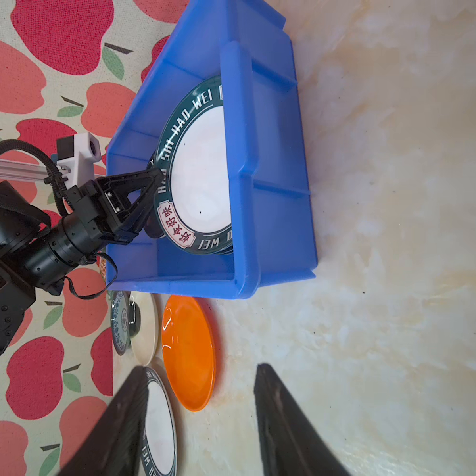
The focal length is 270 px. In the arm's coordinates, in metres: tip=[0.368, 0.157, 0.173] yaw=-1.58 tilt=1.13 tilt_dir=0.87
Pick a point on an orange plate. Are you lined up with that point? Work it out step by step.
Orange plate: at (186, 333)
Going straight down, the gripper lands at: (399, 327)
Error right in the picture ≈ -0.280 m
Error up in the picture ≈ -0.053 m
Picture right, in the arm's axes = (cos(yaw), sin(yaw)) = (cos(-1.58), sin(-1.58)) = (-0.009, -1.000)
Picture up, in the arm's axes = (-sin(yaw), cos(yaw)) = (1.000, -0.009)
Move = error right × picture right + error up × picture up = -0.280 × (-0.009, -1.000) + (-0.053) × (1.000, -0.009) = (-0.050, 0.280) m
Target = tip + move = (0.368, 0.157) + (-0.050, 0.280) = (0.318, 0.437) m
Length of the move = √((-0.050)² + 0.280²) = 0.284 m
Lined up (within 0.02 m)? 0.284 ≥ 0.02, so no
